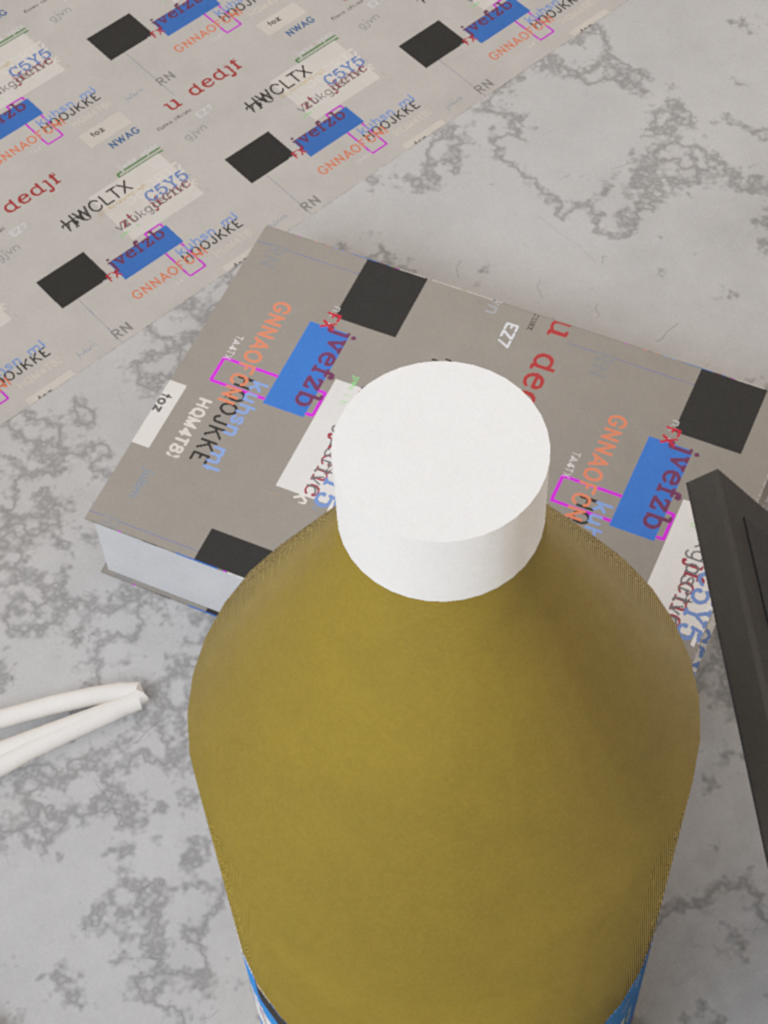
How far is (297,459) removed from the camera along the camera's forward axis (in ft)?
1.96

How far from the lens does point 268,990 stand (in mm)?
372

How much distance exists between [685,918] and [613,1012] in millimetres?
177

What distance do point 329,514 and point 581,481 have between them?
0.30 metres

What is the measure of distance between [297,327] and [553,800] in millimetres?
352

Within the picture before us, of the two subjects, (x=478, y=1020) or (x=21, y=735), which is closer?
(x=478, y=1020)

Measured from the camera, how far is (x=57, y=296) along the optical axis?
1.68 m

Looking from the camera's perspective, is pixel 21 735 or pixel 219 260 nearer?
pixel 21 735

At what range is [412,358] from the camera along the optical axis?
2.024 ft

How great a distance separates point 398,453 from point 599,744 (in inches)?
2.53

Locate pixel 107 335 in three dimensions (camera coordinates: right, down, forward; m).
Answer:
(-0.240, -0.153, 1.654)

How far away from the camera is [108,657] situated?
59.9 cm

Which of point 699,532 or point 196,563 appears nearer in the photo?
point 699,532

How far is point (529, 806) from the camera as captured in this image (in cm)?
29.3

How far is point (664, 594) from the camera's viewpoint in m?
0.57

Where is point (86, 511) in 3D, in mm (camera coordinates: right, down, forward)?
(-98, 0, 629)

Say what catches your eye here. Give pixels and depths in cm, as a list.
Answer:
- bottle (444, 733): 28.3 cm

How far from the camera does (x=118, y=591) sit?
61.2 centimetres
